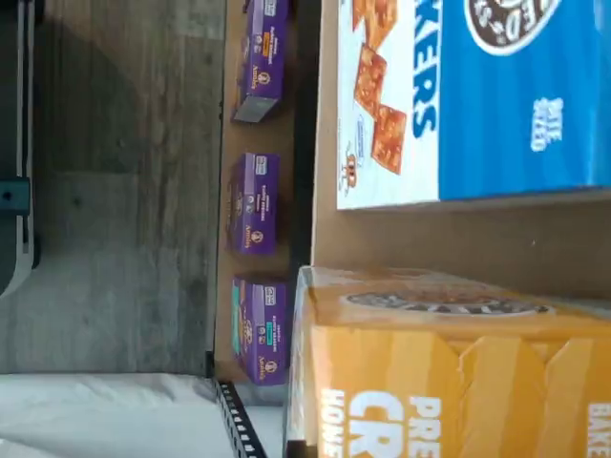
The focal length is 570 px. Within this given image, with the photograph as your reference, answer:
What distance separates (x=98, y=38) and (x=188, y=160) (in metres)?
0.252

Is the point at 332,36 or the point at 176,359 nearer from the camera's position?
the point at 332,36

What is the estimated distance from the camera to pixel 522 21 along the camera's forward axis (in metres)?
0.165

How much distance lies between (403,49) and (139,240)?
33.36 inches

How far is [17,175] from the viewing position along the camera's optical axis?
67.0 cm

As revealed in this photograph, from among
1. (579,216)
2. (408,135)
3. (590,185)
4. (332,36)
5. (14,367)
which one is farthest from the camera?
(14,367)

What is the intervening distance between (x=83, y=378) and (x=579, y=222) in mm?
838

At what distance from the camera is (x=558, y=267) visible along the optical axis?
37.4 centimetres

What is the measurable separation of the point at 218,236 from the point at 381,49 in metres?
0.780

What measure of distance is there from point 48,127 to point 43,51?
0.128m

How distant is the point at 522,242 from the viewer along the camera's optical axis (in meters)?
0.368

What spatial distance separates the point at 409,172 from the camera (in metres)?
0.237

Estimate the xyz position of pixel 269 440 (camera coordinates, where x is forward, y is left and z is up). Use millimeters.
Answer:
(987, 75, -343)

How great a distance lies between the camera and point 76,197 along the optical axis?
98.5 centimetres

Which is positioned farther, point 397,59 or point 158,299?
point 158,299

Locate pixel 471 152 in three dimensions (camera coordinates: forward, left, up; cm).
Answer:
(19.0, -5.2, 2.9)

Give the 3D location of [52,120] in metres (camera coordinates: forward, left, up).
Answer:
(0.975, 0.440, 0.199)

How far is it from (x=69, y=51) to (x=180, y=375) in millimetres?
585

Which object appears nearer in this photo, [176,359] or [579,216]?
[579,216]

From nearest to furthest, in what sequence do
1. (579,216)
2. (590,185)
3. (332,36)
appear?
(590,185), (332,36), (579,216)

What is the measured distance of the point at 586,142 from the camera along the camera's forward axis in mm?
138

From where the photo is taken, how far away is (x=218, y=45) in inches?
41.09

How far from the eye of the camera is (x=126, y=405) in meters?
0.946
